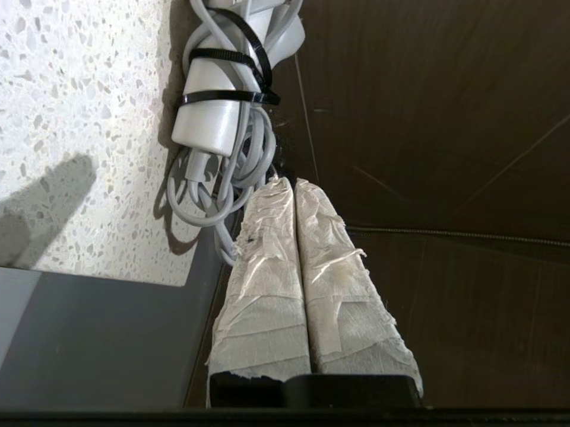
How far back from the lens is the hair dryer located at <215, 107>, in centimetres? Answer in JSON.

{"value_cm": 20.3}

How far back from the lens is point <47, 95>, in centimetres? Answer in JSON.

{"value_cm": 13.5}

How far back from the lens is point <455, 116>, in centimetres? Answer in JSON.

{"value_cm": 48.1}

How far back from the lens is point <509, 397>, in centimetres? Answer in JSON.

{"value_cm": 98.5}

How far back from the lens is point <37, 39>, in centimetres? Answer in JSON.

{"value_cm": 12.6}

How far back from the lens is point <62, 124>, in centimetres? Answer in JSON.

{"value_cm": 14.4}

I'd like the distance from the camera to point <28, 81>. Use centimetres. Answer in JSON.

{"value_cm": 12.6}

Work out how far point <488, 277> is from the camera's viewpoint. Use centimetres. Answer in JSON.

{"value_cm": 105.2}

